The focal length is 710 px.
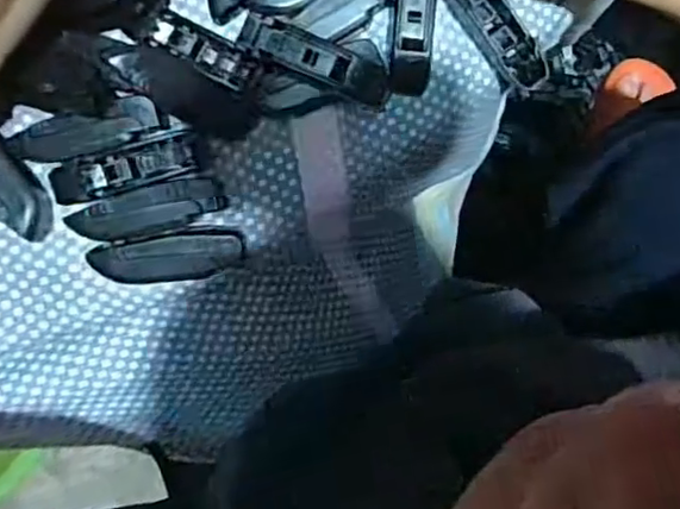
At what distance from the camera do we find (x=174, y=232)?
29.2 cm

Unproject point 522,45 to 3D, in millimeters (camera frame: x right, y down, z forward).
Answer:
(75, -86, 273)

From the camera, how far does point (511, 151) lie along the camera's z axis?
1066mm

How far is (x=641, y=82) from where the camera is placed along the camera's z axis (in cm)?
68.0

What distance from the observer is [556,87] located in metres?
1.03

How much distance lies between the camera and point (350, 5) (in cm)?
27.2

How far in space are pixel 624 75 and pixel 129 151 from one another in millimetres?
570

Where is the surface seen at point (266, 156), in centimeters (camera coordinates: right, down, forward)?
(-2.7, -4.2, 29.6)

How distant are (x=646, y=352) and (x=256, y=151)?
217 mm

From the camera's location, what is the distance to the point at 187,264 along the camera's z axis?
290mm

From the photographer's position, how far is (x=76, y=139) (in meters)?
0.28

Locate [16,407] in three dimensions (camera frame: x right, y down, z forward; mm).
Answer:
(-131, 61, 342)

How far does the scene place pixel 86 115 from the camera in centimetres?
27.9

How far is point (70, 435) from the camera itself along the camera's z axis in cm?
37.0
